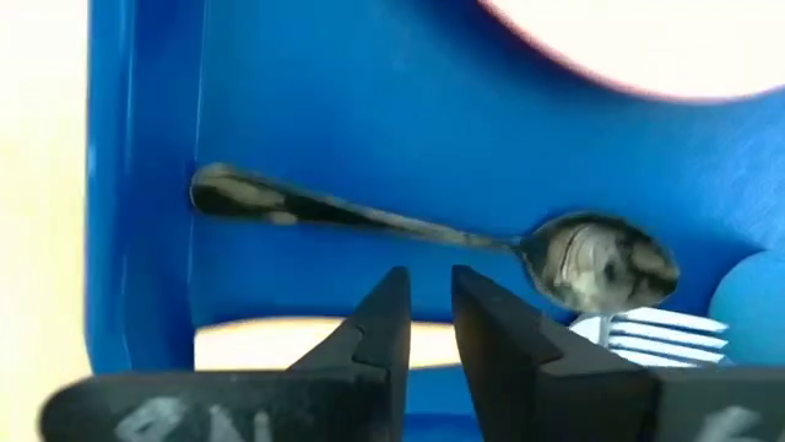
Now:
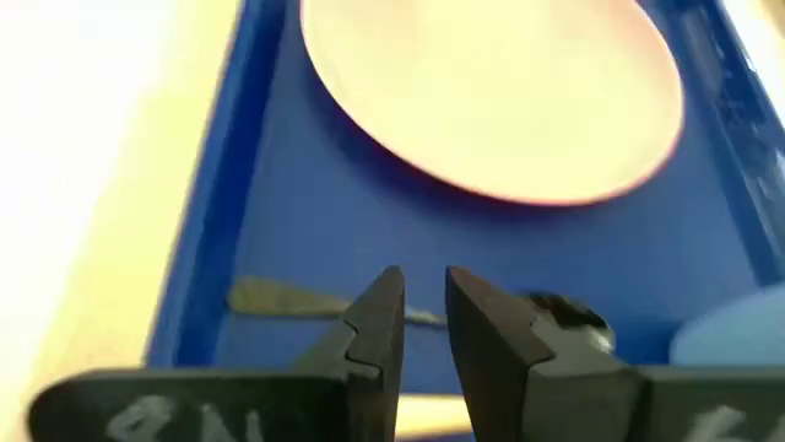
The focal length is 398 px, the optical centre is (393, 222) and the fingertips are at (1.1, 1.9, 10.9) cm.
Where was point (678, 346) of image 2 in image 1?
[728, 289]
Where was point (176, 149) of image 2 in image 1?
out of view
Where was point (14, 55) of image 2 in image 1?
out of view
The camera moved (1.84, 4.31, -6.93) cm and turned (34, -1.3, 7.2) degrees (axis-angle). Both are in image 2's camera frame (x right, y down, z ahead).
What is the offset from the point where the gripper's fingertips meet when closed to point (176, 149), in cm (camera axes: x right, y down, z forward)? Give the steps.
Same point in image 1: out of view, so can't triangulate
Estimated depth ≈ 20.5 cm
Right of the camera = (x - centre x) · depth / focal length = (176 - 393) · 20.5 / 398 = -11.2 cm
Down from the camera = (y - centre y) · depth / focal length = (149 - 222) · 20.5 / 398 = -3.8 cm
From the fingertips = (right, down, depth) - fingertips = (-11.2, -3.8, 20.5) - (1.1, 1.9, 10.9) = (-12.3, -5.7, 9.6) cm
Between the fingers? no
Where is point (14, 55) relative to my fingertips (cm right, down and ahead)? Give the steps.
Same point in image 1: out of view, so can't triangulate
Estimated depth ≈ 21.1 cm
Right of the camera ≈ -20.3 cm
Down from the camera ≈ -8.9 cm
From the fingertips = (right, down, depth) - fingertips = (-20.3, -8.9, 21.1) - (1.1, 1.9, 10.9) = (-21.4, -10.8, 10.2) cm
Between the fingers? no
